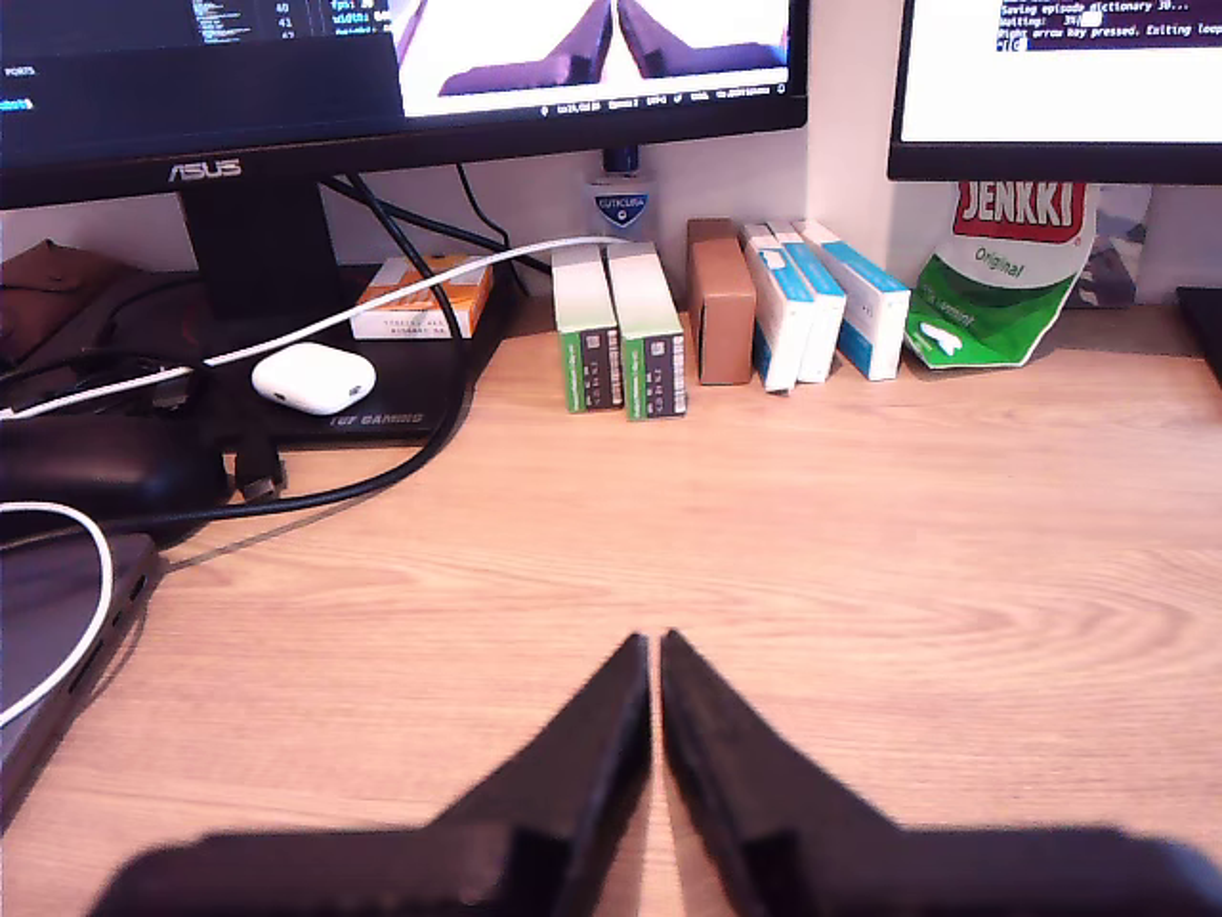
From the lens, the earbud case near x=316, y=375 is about 44 centimetres away.
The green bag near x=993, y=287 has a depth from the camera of 52 centimetres.
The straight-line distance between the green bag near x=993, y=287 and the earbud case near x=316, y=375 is 39 centimetres.
